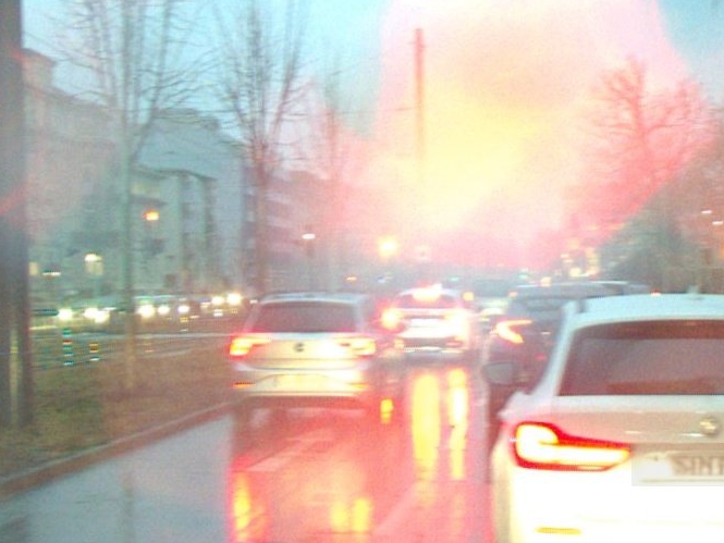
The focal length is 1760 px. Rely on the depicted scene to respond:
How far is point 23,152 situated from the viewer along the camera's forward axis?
60.6 feet

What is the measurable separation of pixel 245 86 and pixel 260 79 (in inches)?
21.6

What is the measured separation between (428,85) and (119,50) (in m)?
37.4

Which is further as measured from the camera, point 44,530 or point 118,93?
point 118,93

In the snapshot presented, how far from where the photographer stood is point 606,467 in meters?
7.13

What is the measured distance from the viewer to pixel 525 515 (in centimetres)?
714

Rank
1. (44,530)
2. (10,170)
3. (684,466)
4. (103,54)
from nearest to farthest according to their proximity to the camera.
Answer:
(684,466)
(44,530)
(10,170)
(103,54)

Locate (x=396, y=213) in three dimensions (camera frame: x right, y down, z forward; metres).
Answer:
(1.20, -1.90, 60.40)

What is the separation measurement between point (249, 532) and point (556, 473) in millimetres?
12503

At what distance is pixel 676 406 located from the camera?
707 cm

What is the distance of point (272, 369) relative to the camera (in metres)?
19.4

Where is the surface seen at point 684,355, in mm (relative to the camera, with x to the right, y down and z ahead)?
(1309, 327, 7064)

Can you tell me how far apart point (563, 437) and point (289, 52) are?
27.0 m

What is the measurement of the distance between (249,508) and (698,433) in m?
12.7

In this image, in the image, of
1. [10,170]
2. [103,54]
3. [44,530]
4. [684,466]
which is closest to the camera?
[684,466]

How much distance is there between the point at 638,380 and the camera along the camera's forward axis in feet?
23.3

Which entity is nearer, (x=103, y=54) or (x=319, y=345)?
(x=319, y=345)

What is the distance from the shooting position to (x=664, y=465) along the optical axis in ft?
23.1

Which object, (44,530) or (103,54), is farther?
(103,54)

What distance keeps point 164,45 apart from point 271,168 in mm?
10695

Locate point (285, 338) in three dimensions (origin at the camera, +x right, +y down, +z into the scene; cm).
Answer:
(-82, 70, 1937)

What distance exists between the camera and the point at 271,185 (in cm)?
3372

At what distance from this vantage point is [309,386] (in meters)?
19.3
